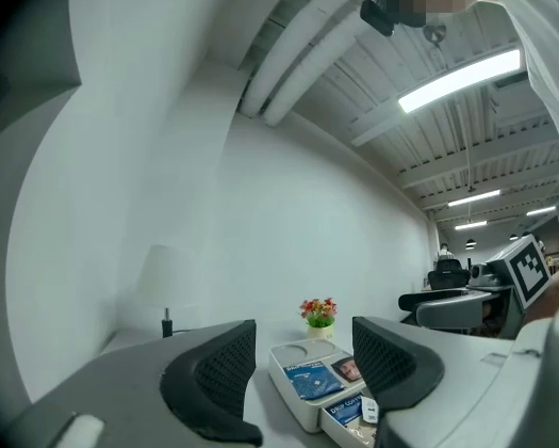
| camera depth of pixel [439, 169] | 187.8 cm |
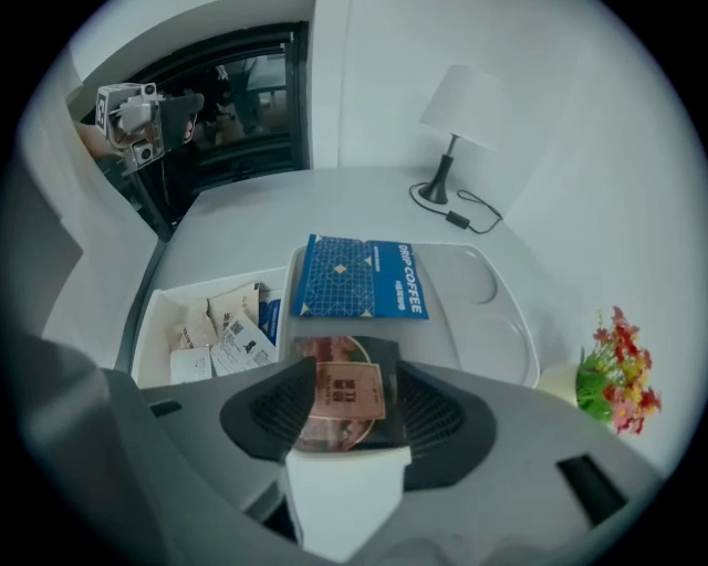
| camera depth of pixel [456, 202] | 46.4 cm |
